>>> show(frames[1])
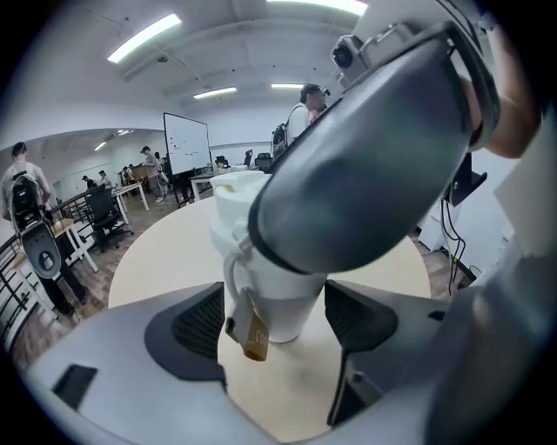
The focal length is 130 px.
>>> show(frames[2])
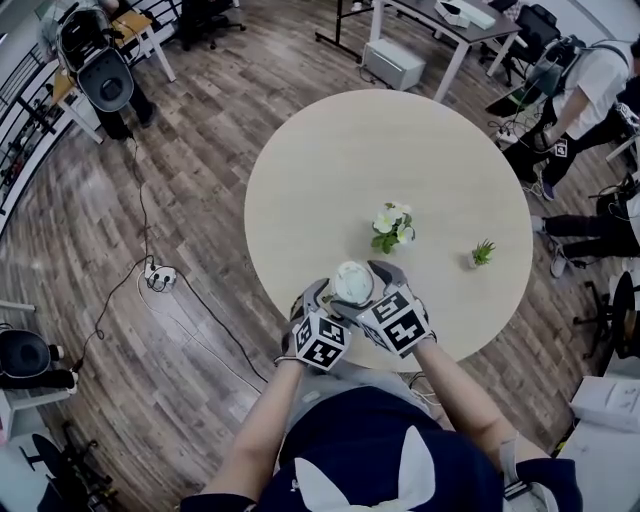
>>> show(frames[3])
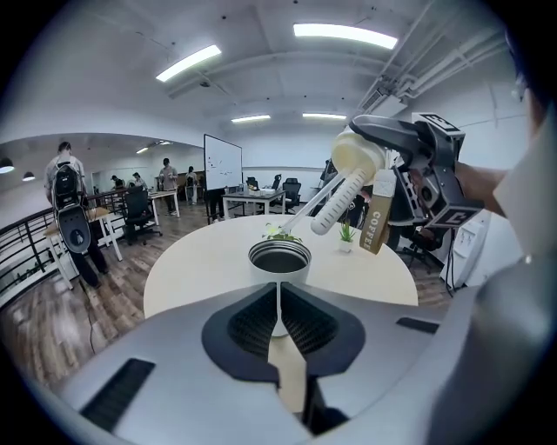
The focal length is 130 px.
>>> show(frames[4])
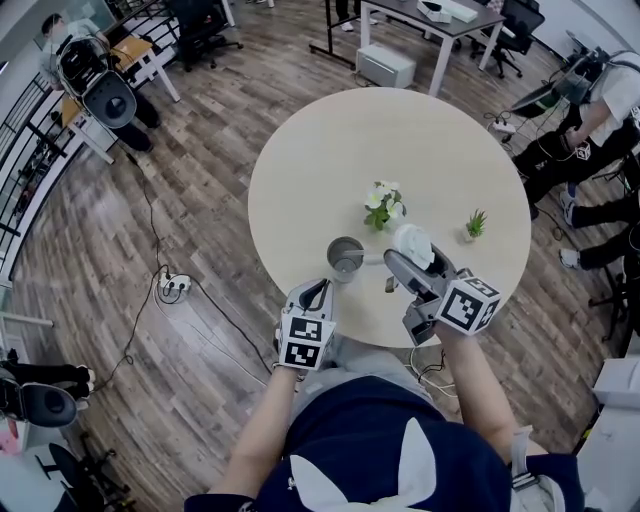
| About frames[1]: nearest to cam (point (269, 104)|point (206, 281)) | point (206, 281) |
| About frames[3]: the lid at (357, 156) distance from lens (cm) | 13.9 |
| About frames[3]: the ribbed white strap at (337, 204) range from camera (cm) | 14.9 |
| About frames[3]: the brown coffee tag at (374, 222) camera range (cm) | 12.6 |
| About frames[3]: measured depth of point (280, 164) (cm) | 462.3 |
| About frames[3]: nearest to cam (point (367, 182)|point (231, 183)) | point (367, 182) |
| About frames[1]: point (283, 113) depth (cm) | 374.1 |
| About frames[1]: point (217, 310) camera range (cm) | 5.3 |
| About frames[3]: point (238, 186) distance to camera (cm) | 265.9 |
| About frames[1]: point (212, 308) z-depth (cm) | 4.9 |
